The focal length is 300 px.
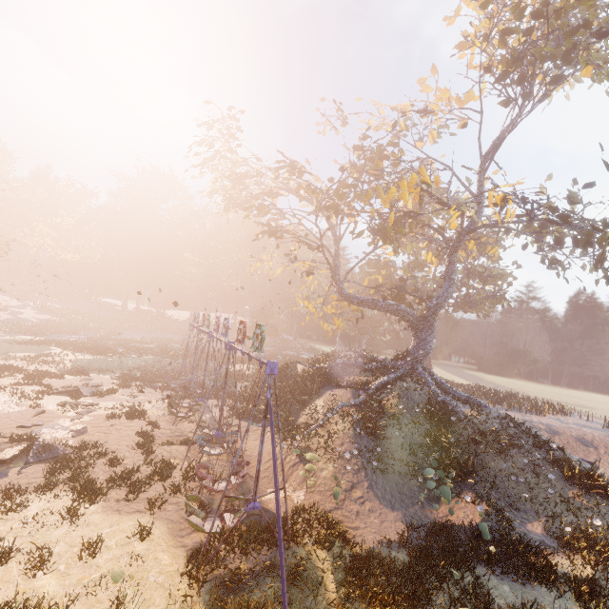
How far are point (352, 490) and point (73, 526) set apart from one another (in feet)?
36.0

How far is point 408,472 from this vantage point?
15477mm

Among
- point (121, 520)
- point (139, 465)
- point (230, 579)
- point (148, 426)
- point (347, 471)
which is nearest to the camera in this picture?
point (230, 579)

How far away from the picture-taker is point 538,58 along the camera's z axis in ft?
58.7

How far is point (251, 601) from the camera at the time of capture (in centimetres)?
842

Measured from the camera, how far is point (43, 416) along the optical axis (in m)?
18.5

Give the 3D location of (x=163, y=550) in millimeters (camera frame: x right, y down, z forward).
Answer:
(-4448, 7744, 9586)

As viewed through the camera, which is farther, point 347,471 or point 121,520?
point 347,471

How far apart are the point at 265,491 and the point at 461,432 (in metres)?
11.3

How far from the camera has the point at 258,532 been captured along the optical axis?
35.9 ft

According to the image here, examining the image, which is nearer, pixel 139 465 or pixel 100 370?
pixel 139 465

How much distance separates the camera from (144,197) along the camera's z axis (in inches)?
3123

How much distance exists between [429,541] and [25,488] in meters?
15.4

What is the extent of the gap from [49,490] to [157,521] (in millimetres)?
4554

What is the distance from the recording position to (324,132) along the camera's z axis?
87.8 ft

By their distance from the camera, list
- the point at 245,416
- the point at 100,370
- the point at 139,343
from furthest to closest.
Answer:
the point at 139,343, the point at 100,370, the point at 245,416

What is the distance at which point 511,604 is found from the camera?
9.18 m

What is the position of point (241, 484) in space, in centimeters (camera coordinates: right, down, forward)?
(-298, 848, 1432)

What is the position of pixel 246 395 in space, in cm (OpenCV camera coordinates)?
(-495, 782, 2620)

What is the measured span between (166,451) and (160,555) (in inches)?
294

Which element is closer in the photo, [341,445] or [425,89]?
[341,445]

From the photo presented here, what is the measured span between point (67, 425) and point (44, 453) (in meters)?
4.03

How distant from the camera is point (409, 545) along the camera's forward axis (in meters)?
11.8
